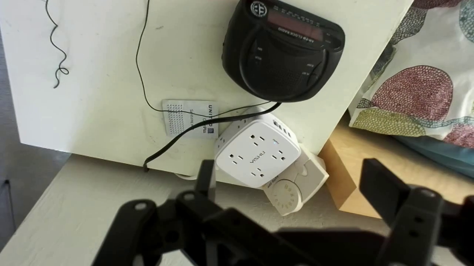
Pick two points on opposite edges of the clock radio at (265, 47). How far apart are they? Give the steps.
True size ~ 13.4 cm
Edge pixels: (226, 31), (332, 74)
Apparent size = sqrt((332 - 226)**2 + (74 - 31)**2) = 114 px
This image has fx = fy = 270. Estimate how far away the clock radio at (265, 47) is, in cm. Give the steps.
Distance from the camera = focal length * true size / apparent size = 270 * 13.4 / 114 = 31.7 cm
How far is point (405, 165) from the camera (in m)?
0.48
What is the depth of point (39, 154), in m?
1.27
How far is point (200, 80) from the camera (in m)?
0.37
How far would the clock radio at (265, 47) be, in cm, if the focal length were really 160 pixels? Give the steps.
Distance from the camera = focal length * true size / apparent size = 160 * 13.4 / 114 = 18.8 cm
